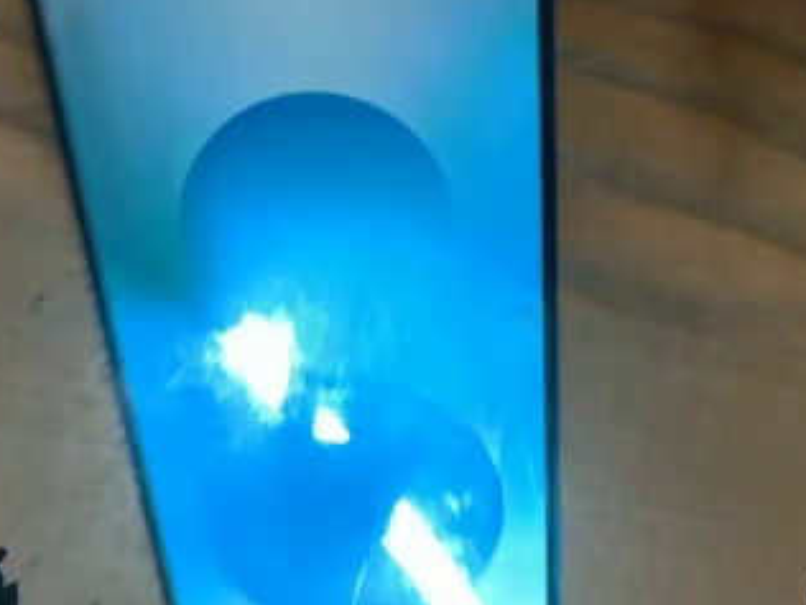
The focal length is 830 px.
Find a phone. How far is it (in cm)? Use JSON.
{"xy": [294, 34], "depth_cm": 12.1}
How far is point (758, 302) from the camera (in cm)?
15.0
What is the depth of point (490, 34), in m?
0.122
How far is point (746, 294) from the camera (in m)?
0.149
